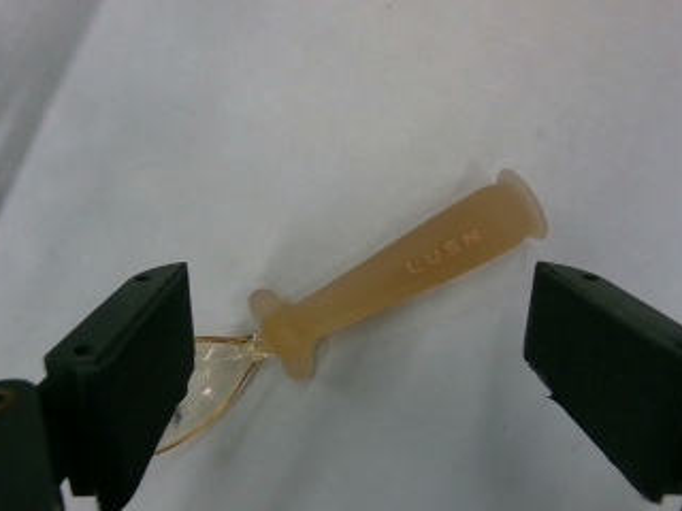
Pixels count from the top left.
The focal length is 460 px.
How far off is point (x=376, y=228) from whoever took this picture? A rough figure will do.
13 cm
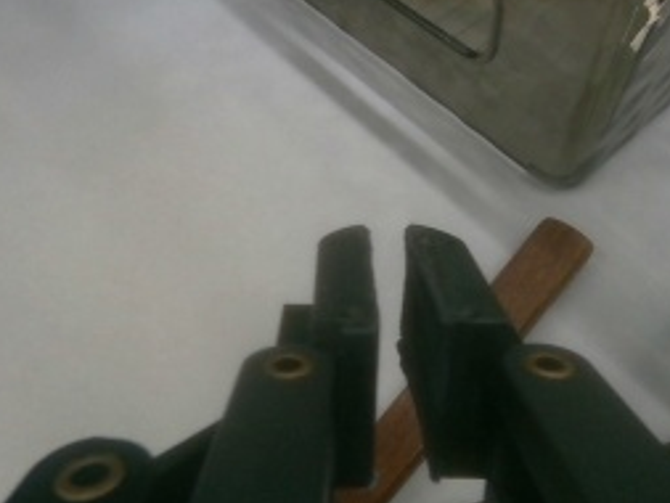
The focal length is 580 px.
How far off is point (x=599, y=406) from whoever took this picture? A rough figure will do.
6 cm
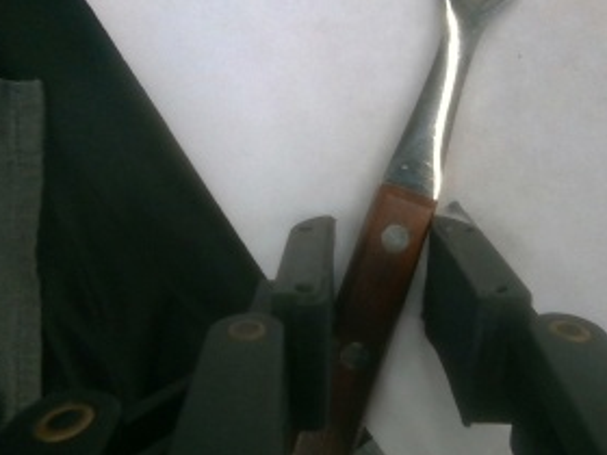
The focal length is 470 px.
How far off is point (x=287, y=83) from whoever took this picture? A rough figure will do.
11 cm
